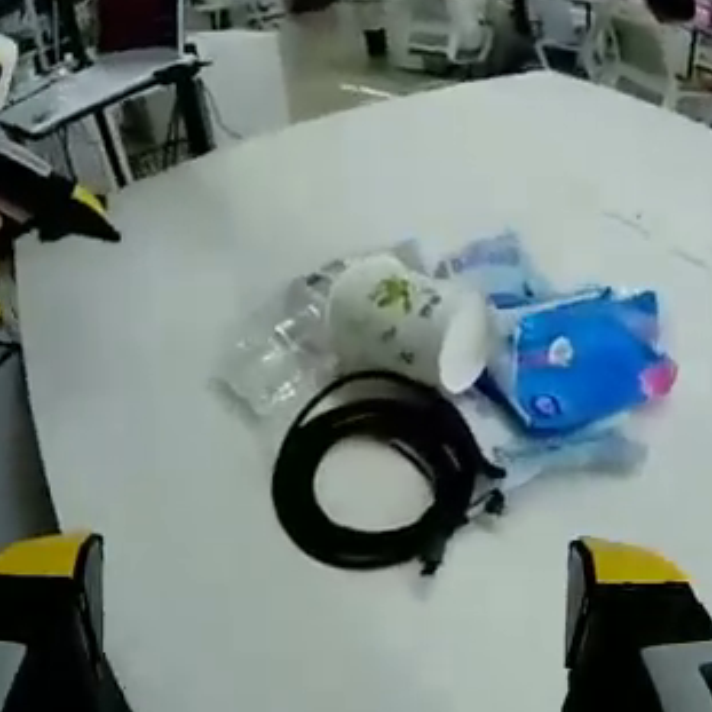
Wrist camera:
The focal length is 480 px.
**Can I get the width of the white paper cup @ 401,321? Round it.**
6 cm

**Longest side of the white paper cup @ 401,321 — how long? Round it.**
10 cm

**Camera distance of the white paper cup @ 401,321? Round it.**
25 cm

